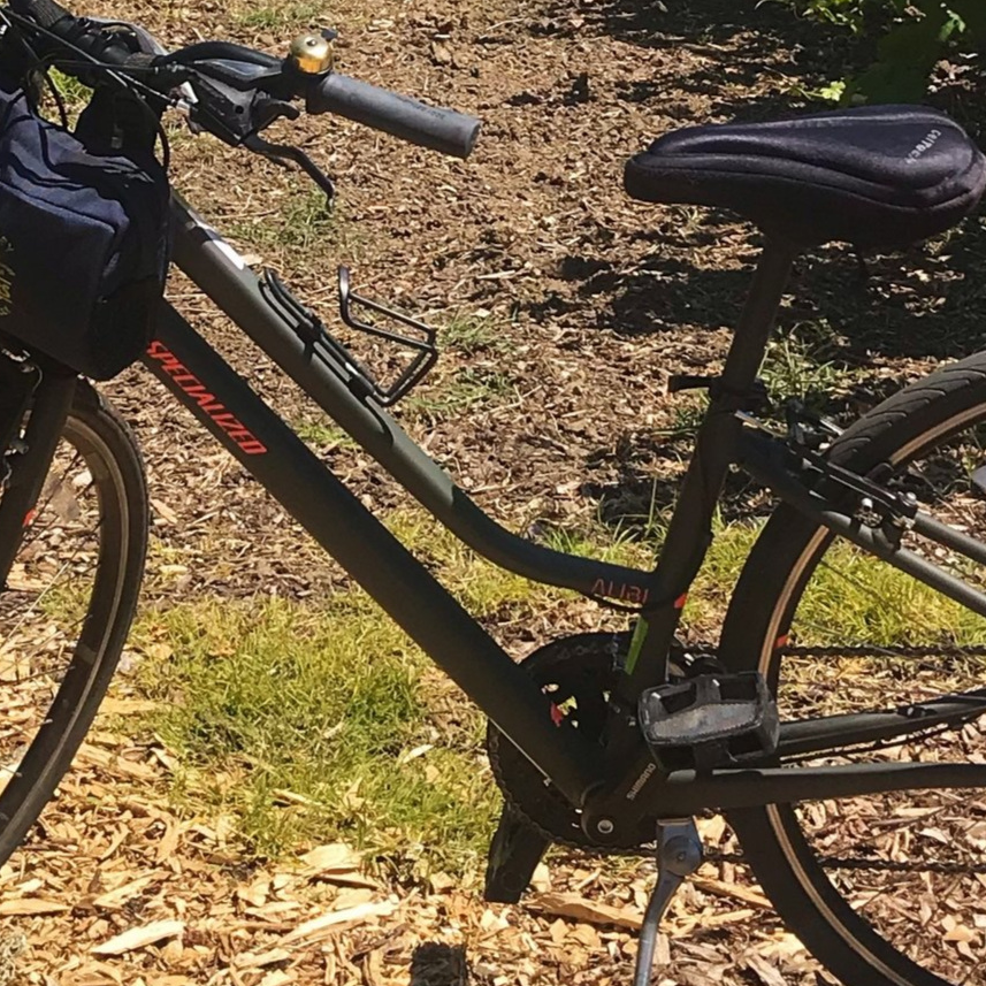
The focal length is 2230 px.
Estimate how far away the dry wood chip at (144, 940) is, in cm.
290.2
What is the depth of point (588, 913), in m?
2.957
